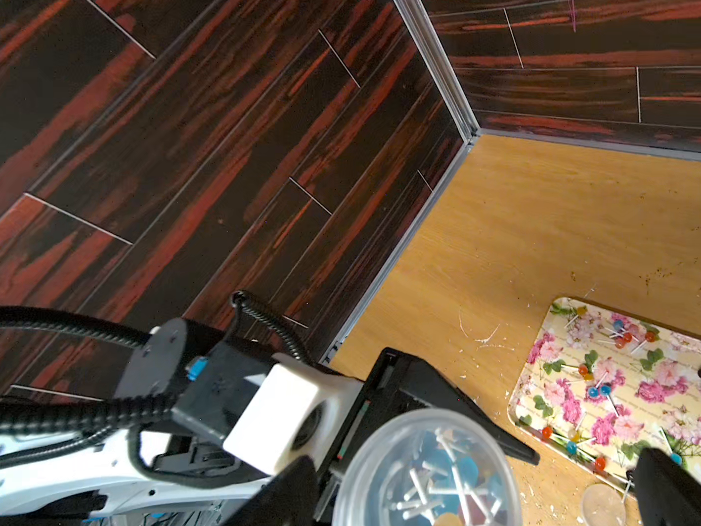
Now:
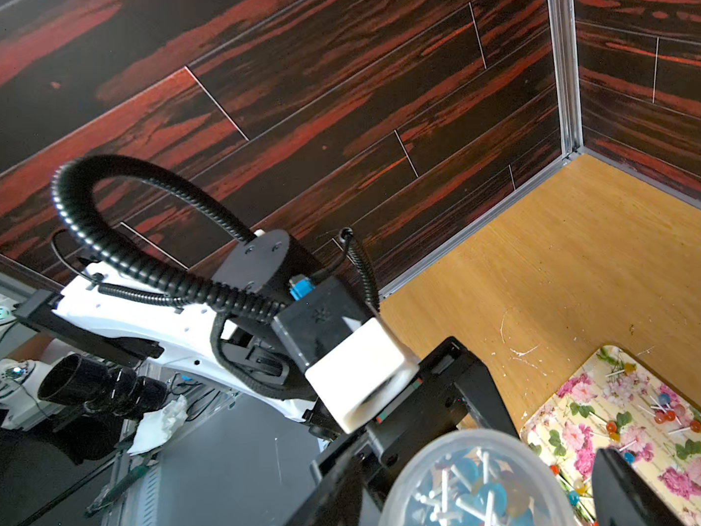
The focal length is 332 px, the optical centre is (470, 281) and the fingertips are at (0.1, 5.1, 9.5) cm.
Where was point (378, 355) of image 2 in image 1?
[293, 396]
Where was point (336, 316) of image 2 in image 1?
[237, 380]
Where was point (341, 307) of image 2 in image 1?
[240, 369]
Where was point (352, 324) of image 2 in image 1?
[256, 379]
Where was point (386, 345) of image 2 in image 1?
[298, 383]
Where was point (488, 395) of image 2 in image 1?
[434, 385]
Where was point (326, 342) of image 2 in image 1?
[234, 408]
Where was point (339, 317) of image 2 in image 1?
[241, 378]
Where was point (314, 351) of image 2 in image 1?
[224, 422]
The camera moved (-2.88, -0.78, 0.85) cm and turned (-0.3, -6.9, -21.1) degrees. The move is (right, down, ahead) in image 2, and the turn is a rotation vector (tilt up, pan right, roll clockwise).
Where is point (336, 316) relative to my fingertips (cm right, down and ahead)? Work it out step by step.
Match in image 1: (237, 380)
Lens distortion: small
With the camera's turn undone = (237, 380) rotated by (0.3, 6.9, 21.1) degrees = (274, 294)
Shift in x = 274 - 336 = -62 px
Pixels from centre = 274 - 470 = -196 px
Depth = (focal length * move right - pixels from centre * move ahead) / shift = (332 * (-2.88) - (-196) * 0.85) / (-62) = (-956.16 - (-166.6)) / (-62) = -789.56 / (-62) = 12.7 cm
Right of the camera = (x - centre x) * depth / focal length = (336 - 470) * 12.7 / 332 = -5.1 cm
Down from the camera = (y - centre y) * depth / focal length = (316 - 281) * 12.7 / 332 = 1.3 cm
Offset = (right, down, depth) - fingertips = (-5.1, 1.3, 12.7) - (0.1, 5.1, 9.5) = (-5.2, -3.8, 3.2) cm
If I closed now, would that point be between the fingertips? no
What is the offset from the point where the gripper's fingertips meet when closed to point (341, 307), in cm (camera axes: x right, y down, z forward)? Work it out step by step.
Match in image 1: (240, 369)
Lens distortion: small
With the camera's turn undone = (240, 369) rotated by (0.3, 6.9, 21.1) degrees = (280, 286)
Shift in x = 280 - 341 = -61 px
Pixels from centre = 280 - 470 = -190 px
Depth = (focal length * move right - pixels from centre * move ahead) / shift = (332 * (-2.88) - (-190) * 0.85) / (-61) = (-956.16 - (-161.5)) / (-61) = -794.66 / (-61) = 13.0 cm
Right of the camera = (x - centre x) * depth / focal length = (341 - 470) * 13.0 / 332 = -5.1 cm
Down from the camera = (y - centre y) * depth / focal length = (307 - 281) * 13.0 / 332 = 1.0 cm
Offset = (right, down, depth) - fingertips = (-5.1, 1.0, 13.0) - (0.1, 5.1, 9.5) = (-5.2, -4.1, 3.5) cm
If I closed now, would that point be between the fingertips? no
